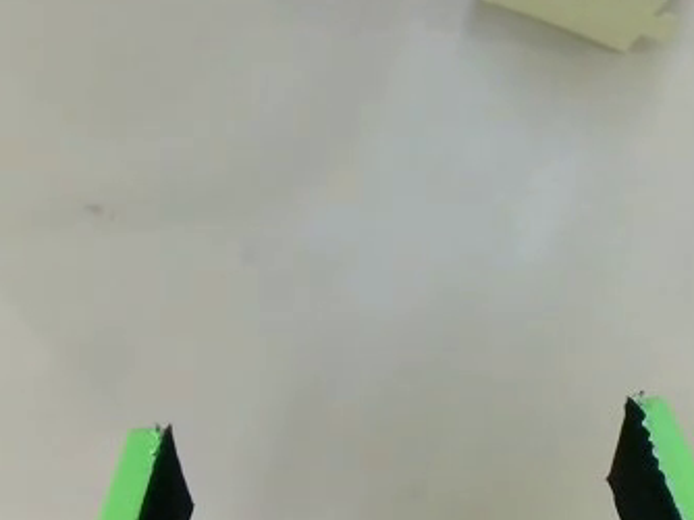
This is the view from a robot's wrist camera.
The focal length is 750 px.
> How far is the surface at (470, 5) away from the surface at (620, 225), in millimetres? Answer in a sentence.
That's roughly 139 millimetres.
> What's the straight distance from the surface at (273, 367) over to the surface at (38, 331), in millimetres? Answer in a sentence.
The distance is about 142 millimetres.
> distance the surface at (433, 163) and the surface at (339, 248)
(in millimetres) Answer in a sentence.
I'd say 65 millimetres.
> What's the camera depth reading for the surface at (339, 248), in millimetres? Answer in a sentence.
The camera is 387 millimetres from the surface at (339, 248).
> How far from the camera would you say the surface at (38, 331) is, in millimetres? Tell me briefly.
Somewhere near 410 millimetres.
